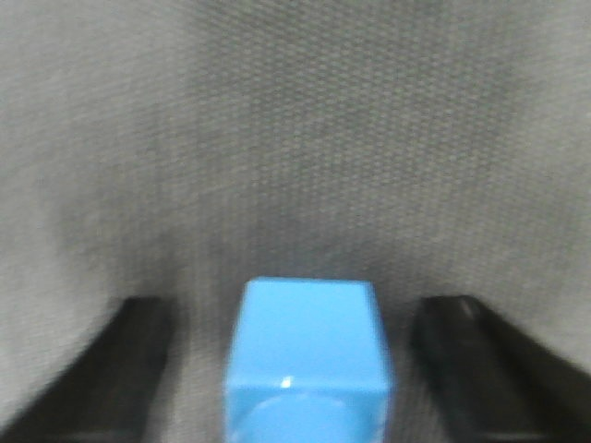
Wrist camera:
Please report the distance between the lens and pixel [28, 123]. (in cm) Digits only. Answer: 10.5
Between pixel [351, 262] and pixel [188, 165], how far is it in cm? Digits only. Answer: 4.5
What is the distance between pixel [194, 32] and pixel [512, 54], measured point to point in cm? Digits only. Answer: 6.6
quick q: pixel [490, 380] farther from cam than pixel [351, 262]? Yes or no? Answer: no
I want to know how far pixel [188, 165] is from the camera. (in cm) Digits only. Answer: 10.6
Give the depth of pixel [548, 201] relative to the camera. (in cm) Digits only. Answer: 10.5
